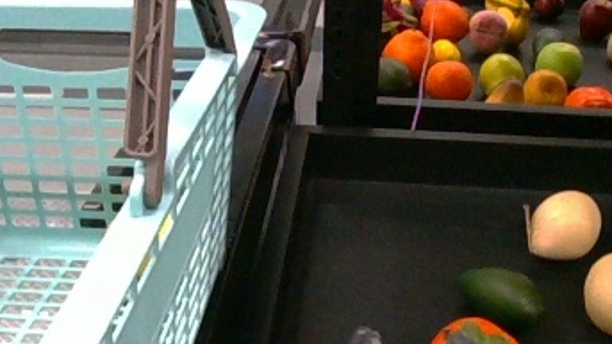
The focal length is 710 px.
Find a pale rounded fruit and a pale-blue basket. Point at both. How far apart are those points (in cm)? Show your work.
Pale rounded fruit: at (564, 227), depth ≈ 79.8 cm
Pale-blue basket: at (25, 250), depth ≈ 53.7 cm
Offset across the image ≈ 48.9 cm
Depth offset = 79.8 − 53.7 = 26.1 cm
Total distance = √(offset across the image² + depth offset²) = √(48.9² + 26.1²) = 55.4 cm
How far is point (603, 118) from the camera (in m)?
1.02
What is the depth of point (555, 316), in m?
0.74
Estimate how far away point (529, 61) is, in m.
1.41
